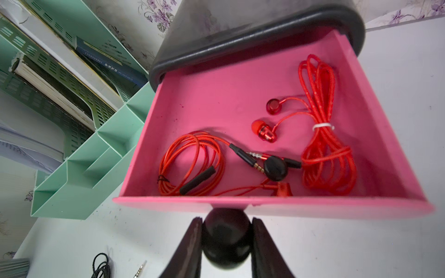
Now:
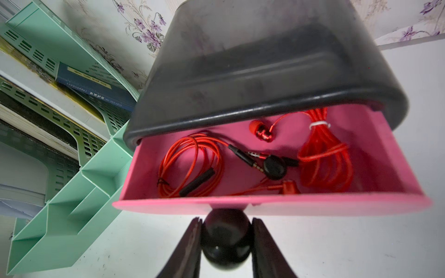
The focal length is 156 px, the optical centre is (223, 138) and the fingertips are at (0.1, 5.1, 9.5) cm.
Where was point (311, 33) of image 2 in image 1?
out of view
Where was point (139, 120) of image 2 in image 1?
[164, 55]
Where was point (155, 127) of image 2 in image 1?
[178, 58]
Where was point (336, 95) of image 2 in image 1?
[314, 16]
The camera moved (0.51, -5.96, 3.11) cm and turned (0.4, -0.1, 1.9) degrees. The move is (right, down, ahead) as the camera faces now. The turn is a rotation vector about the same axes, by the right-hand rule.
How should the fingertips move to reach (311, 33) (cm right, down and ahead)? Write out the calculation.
Same point in image 1: out of view, so can't triangulate
Depth by eye ~ 9.8 cm
Right of the camera ~ 5.5 cm
Down from the camera ~ -6.2 cm
Offset = (right, down, depth) - fingertips = (5.5, -6.2, 9.8) - (0.1, 5.1, 9.5) = (5.4, -11.3, 0.3) cm
Would the fingertips close on that exact spot? no
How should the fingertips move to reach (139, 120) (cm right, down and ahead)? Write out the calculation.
Same point in image 1: (164, 55)
Lens distortion: small, but non-square pixels can throw off triangulation
Depth by eye ~ 12.4 cm
Right of the camera = (x - centre x) * depth / focal length = (139 - 223) * 12.4 / 156 = -6.7 cm
Down from the camera = (y - centre y) * depth / focal length = (120 - 138) * 12.4 / 156 = -1.4 cm
Offset = (right, down, depth) - fingertips = (-6.7, -1.4, 12.4) - (0.1, 5.1, 9.5) = (-6.8, -6.5, 2.9) cm
Would the fingertips close on that exact spot? no
